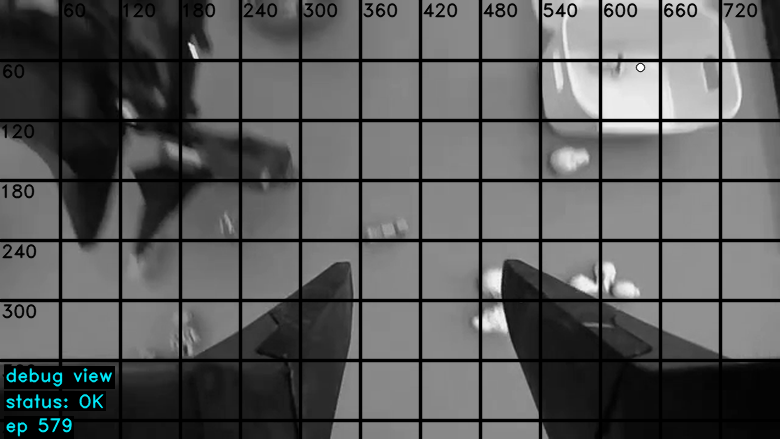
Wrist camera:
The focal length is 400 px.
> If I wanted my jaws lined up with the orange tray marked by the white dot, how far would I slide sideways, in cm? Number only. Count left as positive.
-23.7
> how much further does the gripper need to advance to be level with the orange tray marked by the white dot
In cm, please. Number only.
31.7
